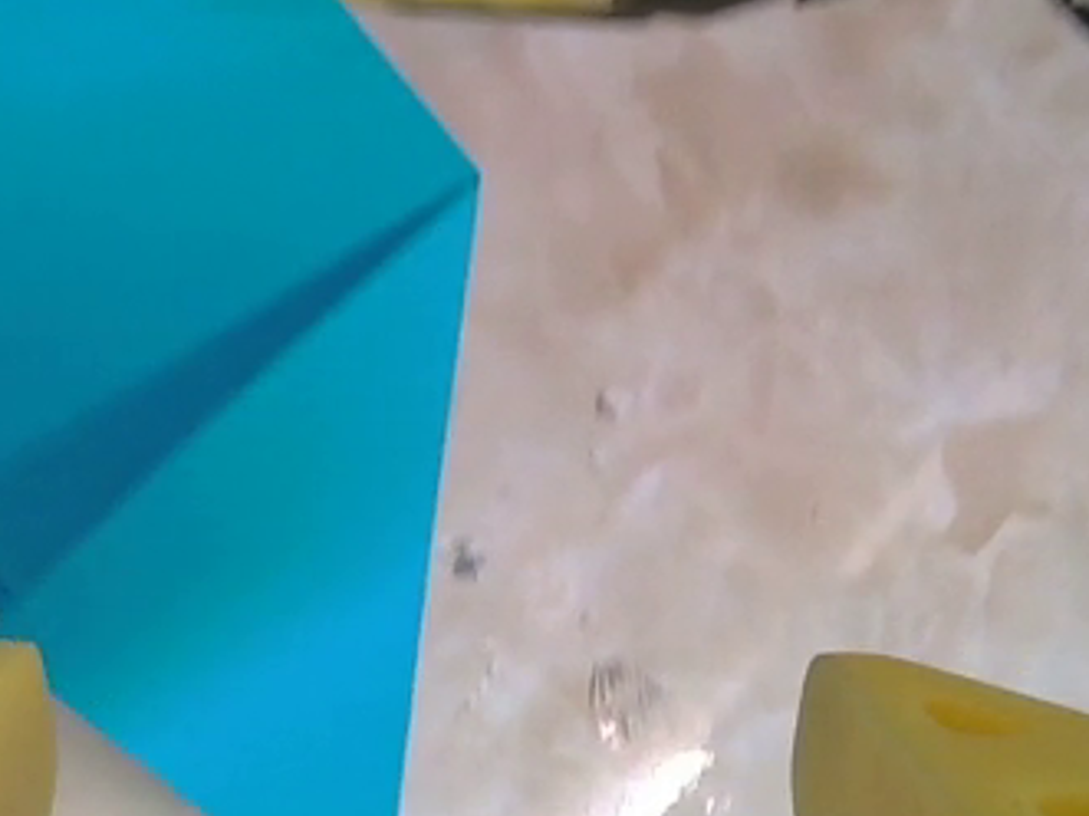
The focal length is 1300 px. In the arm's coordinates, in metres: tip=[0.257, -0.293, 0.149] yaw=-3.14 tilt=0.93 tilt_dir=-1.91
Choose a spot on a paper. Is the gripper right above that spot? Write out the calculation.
Paper: at (97, 228)
Going straight down, the gripper lands at: (146, 740)
Offset right in the picture ≈ -0.016 m
Offset up in the picture ≈ 0.064 m
Picture right, in the arm's axes = (cos(yaw), sin(yaw)) = (cos(-3.14), sin(-3.14)) = (-1.000, -0.002)
Picture up, in the arm's axes = (-sin(yaw), cos(yaw)) = (0.002, -1.000)
Move = offset right × picture right + offset up × picture up = -0.016 × (-1.000, -0.002) + 0.064 × (0.002, -1.000) = (0.016, -0.064) m
Goal = tip + move = (0.257, -0.293) + (0.016, -0.064) = (0.273, -0.357) m
Distance to move = √(0.016² + (-0.064)²) = 0.066 m
Lined up (within 0.02 m)? 0.066 ≥ 0.02, so no
